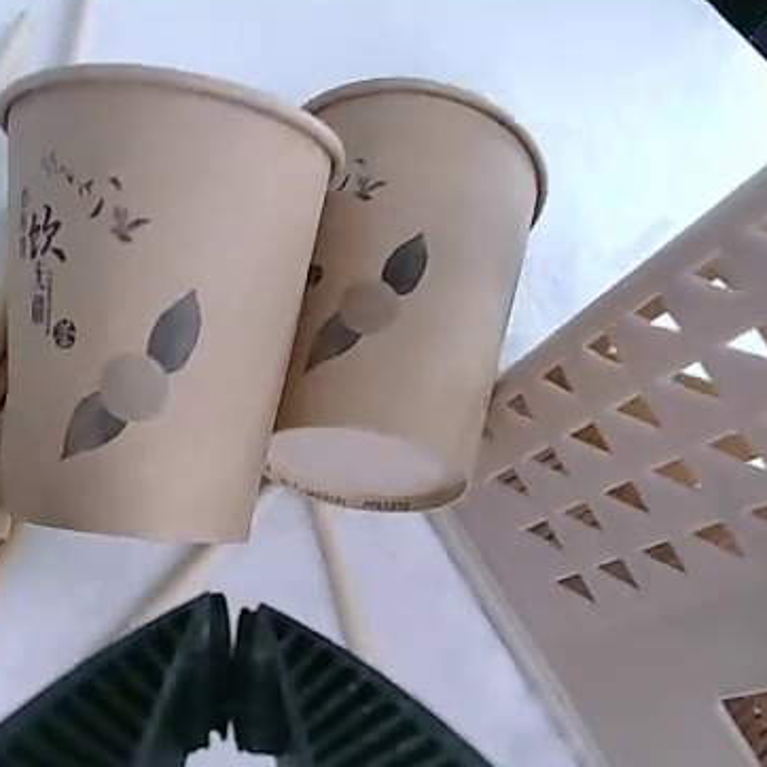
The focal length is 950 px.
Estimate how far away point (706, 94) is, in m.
0.419
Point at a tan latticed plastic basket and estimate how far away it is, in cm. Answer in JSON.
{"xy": [704, 539], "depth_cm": 21.2}
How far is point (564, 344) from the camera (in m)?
0.215
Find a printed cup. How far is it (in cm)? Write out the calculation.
Position in the image: (166, 189)
Endpoints: (122, 535), (177, 72)
Apparent size = √((177 − 122)² + (535 − 72)²) = 466 px
Actual size ≈ 8.3 cm
Depth = focal length × actual size / apparent size = 950 × 8.3 / 466 = 16.9 cm
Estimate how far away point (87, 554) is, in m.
0.231
